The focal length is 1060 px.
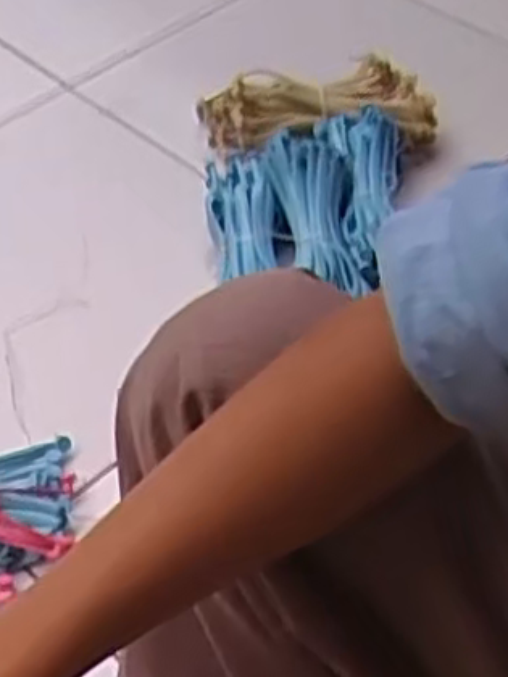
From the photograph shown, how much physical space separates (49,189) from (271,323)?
64.2 cm

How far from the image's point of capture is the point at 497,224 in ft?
1.059

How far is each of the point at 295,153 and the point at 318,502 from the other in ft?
1.915

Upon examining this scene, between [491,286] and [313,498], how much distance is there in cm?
10.1

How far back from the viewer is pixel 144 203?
1055 mm

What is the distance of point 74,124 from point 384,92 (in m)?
0.299

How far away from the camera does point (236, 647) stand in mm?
472

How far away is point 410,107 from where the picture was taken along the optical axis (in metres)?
1.013

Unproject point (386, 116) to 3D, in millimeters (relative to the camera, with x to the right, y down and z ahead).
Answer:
(121, -203, 999)

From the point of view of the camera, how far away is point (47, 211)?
1.007 meters

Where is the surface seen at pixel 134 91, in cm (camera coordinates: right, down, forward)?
(-12.5, -25.6, 112.7)

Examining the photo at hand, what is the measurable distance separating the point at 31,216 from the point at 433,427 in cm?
69.2

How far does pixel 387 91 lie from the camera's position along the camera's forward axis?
1.030m

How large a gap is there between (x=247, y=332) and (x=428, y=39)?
43.30 inches

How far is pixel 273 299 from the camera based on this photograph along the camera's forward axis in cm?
42.3

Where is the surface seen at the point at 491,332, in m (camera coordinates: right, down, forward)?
(0.072, -0.001, 0.325)

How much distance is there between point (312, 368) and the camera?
36.8 cm

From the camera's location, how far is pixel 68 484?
76.7 cm
